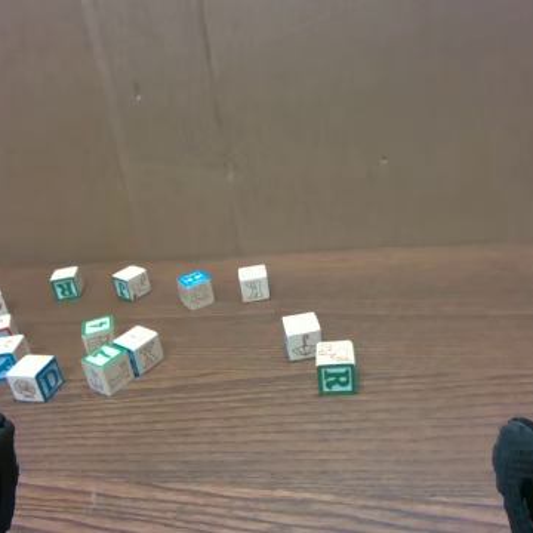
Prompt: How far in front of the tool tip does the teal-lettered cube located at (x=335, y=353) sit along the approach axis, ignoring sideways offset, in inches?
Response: 9.6 in

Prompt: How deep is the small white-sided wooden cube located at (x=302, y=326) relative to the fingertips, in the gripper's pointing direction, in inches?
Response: 11.3 in

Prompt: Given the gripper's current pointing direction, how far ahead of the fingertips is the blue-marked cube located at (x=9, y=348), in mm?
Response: 306 mm

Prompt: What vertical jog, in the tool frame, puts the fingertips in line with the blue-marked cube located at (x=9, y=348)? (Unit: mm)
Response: down by 190 mm

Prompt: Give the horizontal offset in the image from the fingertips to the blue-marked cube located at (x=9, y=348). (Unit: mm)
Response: left by 246 mm

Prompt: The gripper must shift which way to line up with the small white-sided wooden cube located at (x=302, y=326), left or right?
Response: right

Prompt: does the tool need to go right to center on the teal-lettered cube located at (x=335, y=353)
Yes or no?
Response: yes

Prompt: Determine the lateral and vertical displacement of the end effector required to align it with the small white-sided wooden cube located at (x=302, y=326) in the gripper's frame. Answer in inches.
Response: right by 1.2 in, down by 6.0 in

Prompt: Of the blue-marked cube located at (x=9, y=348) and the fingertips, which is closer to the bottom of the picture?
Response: the fingertips

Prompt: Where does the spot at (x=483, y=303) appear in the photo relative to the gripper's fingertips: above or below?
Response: above

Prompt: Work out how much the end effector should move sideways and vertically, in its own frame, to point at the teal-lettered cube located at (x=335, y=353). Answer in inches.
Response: right by 2.1 in, down by 5.9 in

